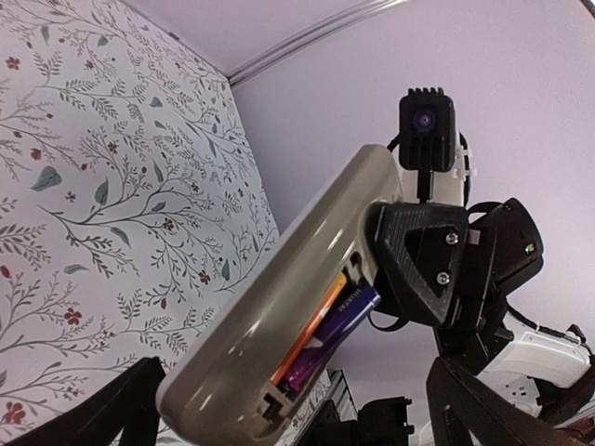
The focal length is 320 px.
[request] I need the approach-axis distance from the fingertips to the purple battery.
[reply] 1.5 centimetres
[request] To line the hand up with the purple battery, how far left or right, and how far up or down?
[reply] Right 1.6 centimetres and up 1.6 centimetres
